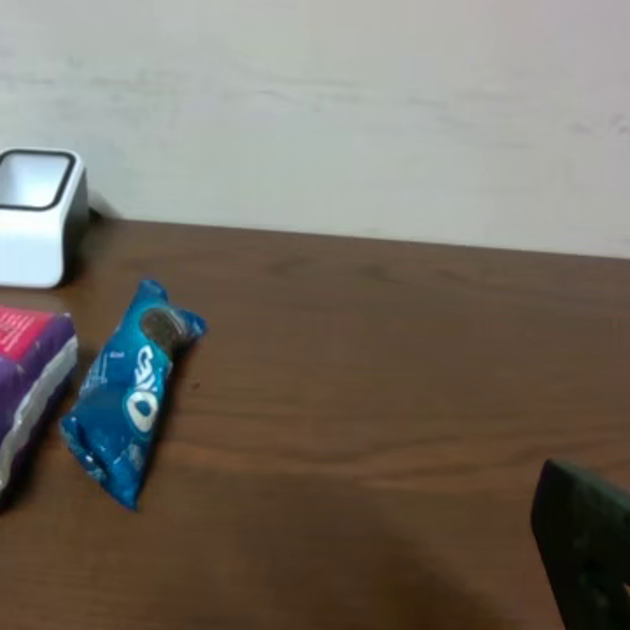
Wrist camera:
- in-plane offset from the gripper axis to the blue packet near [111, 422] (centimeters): 6.7 to the left / 10.6 down
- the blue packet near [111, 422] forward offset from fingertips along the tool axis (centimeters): 17.7
